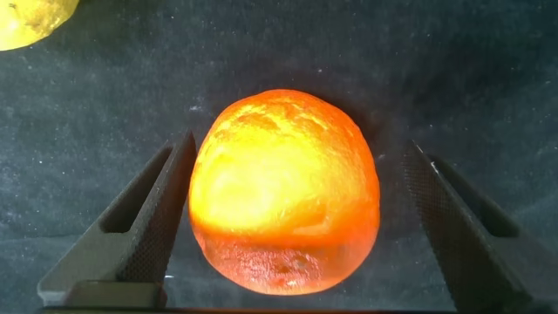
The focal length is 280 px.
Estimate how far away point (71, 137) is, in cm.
14.2
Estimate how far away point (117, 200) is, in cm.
8.9
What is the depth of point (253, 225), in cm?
8.0
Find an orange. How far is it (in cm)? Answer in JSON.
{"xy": [282, 192], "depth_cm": 7.8}
